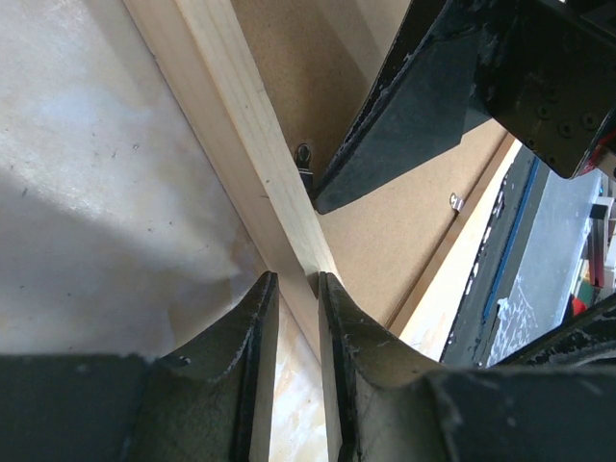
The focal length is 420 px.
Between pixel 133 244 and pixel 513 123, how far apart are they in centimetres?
13.6

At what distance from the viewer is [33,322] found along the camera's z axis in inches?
3.84

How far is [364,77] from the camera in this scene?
0.165m

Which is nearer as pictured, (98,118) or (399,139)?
(98,118)

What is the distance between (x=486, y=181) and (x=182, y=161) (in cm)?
22.5

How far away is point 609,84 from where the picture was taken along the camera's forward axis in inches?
4.45

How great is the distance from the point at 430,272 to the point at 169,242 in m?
0.169

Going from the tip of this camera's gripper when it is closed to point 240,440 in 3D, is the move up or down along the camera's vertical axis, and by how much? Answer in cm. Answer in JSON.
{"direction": "down", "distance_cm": 2.2}

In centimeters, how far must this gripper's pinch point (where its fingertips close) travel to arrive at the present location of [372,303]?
7.1

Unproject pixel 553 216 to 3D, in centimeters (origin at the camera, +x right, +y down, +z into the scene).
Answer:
(31.7, -1.9, 54.0)

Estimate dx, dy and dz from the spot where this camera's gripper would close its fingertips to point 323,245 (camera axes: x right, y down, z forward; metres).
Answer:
(0.009, -0.014, -0.004)

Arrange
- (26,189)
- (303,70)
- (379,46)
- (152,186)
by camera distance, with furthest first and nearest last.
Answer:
(379,46)
(303,70)
(152,186)
(26,189)

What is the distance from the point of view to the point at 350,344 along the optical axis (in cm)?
8.7

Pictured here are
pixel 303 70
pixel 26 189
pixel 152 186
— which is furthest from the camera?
pixel 303 70

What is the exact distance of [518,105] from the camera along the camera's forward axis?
14.6 cm

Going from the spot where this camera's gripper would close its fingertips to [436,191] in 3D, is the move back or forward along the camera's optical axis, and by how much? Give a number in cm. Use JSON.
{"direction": "forward", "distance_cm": 9.2}

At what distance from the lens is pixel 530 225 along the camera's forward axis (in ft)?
1.478

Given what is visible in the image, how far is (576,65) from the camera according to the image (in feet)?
0.392

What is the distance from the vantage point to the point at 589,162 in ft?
0.445

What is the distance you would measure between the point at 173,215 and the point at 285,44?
6.4cm

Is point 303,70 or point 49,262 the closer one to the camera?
point 49,262

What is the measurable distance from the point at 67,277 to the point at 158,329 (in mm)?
33

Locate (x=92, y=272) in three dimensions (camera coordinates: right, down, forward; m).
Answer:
(-0.056, 0.011, 0.106)

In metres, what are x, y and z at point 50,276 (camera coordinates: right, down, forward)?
(-0.062, 0.011, 0.099)

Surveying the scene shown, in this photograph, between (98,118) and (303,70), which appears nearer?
(98,118)

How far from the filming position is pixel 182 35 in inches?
3.77
